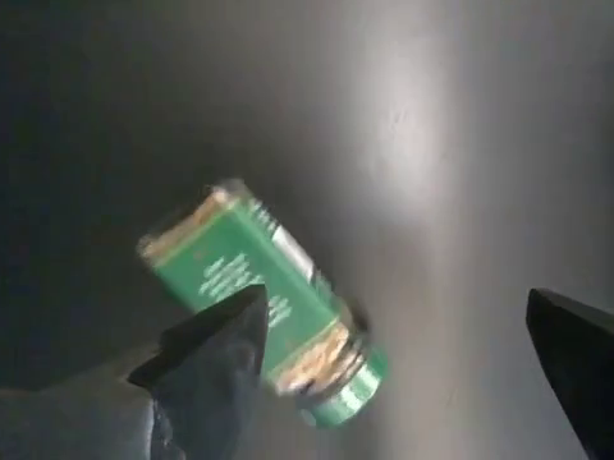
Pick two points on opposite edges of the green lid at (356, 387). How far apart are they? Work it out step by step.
True span ≈ 3.9 cm
Edge pixels: (313, 425), (386, 361)
Apparent span = √((386 - 313)² + (425 - 361)²) = 97 px
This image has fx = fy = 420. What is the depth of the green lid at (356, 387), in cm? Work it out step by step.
Depth = focal length × true span / apparent span = 420 × 3.9 / 97 = 16.9 cm
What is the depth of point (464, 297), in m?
0.209
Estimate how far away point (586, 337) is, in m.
0.082
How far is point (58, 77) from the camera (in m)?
0.173
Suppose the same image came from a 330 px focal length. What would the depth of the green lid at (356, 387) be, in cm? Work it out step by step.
Depth = focal length × true span / apparent span = 330 × 3.9 / 97 = 13.3 cm
